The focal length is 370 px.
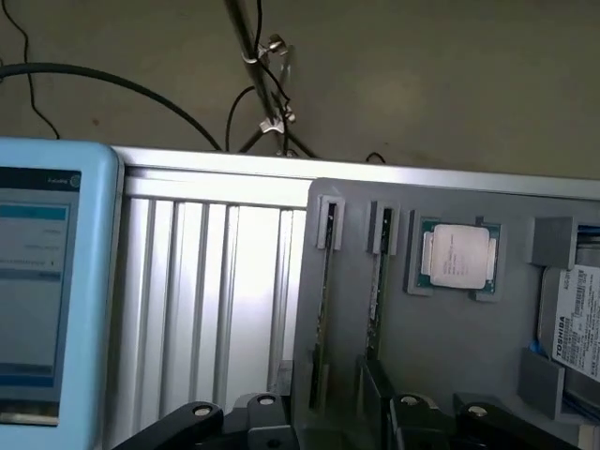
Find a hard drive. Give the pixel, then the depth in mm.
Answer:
[574, 322], 218 mm

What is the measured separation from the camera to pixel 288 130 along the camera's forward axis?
75.0 centimetres

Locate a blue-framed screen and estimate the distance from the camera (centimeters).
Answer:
[37, 282], 23.8 centimeters

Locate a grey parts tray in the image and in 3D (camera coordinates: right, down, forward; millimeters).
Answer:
(450, 375), at (107, 103, 259)

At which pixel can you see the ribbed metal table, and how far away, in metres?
(207, 291), 0.272 metres

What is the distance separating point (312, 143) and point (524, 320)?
3.054 feet

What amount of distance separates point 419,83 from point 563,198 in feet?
3.217

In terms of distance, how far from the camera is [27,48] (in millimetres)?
1148

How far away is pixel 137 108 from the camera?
3.728 ft

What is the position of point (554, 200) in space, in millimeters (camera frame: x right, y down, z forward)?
(184, -21, 263)

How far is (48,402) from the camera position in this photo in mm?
232

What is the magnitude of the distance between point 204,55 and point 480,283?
1.144 metres

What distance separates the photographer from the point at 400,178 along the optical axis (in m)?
0.266

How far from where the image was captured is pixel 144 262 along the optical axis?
271 millimetres

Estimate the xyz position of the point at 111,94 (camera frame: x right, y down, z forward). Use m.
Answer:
(-0.586, -0.421, 1.140)

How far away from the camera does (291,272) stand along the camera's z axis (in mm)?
270

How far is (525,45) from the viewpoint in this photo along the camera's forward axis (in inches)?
44.75

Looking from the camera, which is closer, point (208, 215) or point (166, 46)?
point (208, 215)

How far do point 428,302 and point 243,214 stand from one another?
147 millimetres

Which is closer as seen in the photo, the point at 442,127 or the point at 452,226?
the point at 452,226

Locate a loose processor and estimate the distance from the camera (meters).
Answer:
(458,255), 0.246 meters

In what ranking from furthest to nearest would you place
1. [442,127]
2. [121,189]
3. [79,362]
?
[442,127], [121,189], [79,362]
